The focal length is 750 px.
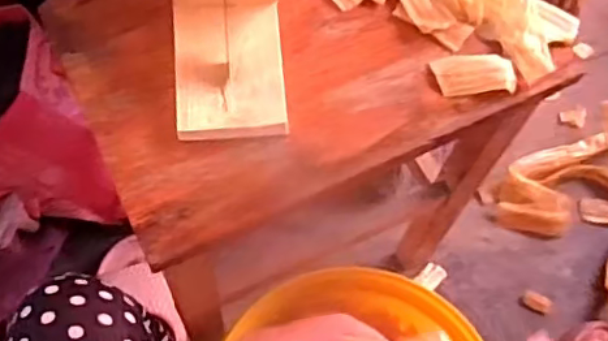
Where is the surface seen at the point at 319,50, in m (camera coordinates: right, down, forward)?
(0.011, -0.088, 0.550)

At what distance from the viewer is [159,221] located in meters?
0.485

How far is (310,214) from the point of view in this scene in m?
0.935

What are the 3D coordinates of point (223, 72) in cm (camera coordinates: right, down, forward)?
(-5.6, -6.8, 51.3)

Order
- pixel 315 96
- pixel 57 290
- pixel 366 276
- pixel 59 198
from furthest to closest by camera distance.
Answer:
pixel 59 198 → pixel 366 276 → pixel 315 96 → pixel 57 290

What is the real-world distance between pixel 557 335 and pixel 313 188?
0.526m

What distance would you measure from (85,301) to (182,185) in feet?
0.375

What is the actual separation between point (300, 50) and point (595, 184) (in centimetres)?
56.7

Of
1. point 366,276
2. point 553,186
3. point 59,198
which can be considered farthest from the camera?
point 553,186

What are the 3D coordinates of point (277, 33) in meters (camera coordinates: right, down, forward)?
(-0.020, -0.100, 0.546)

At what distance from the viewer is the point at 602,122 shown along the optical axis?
98.8 cm

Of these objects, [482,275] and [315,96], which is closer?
[315,96]

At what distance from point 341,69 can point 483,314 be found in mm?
462

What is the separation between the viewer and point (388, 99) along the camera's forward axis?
537 millimetres

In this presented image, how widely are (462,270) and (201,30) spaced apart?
512 millimetres

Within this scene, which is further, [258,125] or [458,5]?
[458,5]

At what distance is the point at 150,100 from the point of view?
1.710 feet

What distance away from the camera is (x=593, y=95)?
1013mm

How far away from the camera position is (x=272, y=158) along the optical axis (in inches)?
19.88

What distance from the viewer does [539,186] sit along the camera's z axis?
3.076 feet

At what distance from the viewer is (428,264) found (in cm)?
91.1

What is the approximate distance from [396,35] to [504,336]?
472mm

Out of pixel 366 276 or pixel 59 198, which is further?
pixel 59 198
